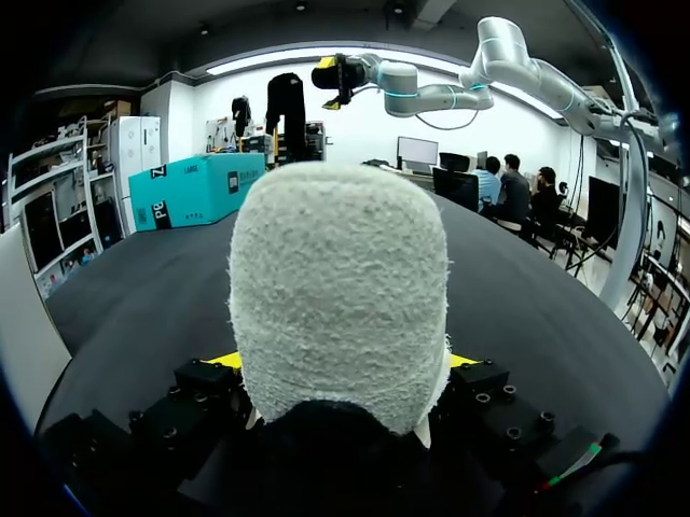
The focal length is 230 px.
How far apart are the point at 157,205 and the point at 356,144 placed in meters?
2.958

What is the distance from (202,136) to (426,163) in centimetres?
349.3

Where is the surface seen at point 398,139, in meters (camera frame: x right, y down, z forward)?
(0.763, -1.726, 2.752)

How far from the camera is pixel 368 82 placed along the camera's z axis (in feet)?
1.510

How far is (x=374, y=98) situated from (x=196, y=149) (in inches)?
113.25

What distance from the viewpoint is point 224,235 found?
0.367 m

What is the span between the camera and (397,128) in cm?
275.9

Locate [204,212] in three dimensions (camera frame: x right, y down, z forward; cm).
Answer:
(-30.3, -11.2, 42.3)

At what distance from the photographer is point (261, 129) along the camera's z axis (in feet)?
8.892

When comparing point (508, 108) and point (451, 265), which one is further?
point (508, 108)

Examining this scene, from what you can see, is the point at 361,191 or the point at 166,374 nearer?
the point at 361,191

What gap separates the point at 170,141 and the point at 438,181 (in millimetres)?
3568

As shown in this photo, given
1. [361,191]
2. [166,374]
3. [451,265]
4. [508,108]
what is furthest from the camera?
[508,108]

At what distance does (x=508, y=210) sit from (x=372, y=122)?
212.3cm

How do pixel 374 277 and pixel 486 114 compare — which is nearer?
pixel 374 277

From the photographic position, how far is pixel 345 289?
0.048m

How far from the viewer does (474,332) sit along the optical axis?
0.532 ft

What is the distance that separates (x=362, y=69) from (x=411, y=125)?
2.925m

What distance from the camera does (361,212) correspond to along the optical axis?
0.046m

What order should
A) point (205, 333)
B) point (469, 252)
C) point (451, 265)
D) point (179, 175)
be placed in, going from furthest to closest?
point (179, 175) > point (469, 252) > point (451, 265) > point (205, 333)

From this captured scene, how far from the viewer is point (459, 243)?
344 millimetres

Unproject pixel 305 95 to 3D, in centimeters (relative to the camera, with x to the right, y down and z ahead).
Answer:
(-52.8, -237.9, 253.4)

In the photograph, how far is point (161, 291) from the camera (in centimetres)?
20.1
